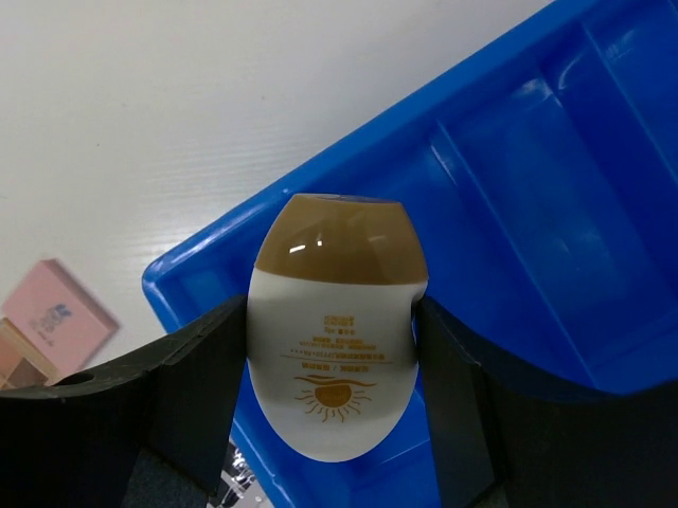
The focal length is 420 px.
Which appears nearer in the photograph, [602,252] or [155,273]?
[155,273]

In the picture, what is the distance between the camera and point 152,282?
0.209 meters

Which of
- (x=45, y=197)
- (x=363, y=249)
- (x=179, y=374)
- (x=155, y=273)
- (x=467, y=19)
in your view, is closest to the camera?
(x=179, y=374)

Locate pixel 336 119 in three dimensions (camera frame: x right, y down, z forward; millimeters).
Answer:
(-8, -87, 275)

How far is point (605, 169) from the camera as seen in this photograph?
25.3 centimetres

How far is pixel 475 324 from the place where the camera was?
274 mm

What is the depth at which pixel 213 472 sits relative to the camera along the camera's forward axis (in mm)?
108

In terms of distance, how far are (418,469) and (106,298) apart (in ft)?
0.816

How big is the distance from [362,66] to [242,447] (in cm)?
23.8

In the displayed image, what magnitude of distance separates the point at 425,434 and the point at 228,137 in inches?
9.65

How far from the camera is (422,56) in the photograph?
0.874 feet

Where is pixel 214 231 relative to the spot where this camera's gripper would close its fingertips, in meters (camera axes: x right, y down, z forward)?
(-0.060, -0.029, 0.055)

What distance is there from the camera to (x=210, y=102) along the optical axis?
283 millimetres

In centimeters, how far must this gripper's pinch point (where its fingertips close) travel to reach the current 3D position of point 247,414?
10.6

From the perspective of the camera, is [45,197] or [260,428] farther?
[45,197]

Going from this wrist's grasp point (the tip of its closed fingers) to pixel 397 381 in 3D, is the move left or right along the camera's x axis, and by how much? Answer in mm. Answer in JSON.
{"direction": "right", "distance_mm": 22}

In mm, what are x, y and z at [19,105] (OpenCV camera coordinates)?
(-238, -105, 297)

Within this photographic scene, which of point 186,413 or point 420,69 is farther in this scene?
point 420,69

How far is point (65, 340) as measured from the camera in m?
0.303

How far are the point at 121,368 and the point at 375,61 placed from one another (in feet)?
0.809

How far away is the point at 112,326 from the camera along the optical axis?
302 mm

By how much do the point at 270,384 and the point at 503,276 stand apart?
18.6 centimetres

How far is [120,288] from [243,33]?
0.656 feet

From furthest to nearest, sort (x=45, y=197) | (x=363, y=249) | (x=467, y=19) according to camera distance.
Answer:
1. (x=45, y=197)
2. (x=467, y=19)
3. (x=363, y=249)

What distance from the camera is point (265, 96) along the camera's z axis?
0.914ft

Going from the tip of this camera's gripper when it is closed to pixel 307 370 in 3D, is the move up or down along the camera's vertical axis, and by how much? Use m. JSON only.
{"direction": "down", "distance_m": 0.018}

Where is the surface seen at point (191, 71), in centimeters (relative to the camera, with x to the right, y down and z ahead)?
(-10.7, -12.3, 28.2)
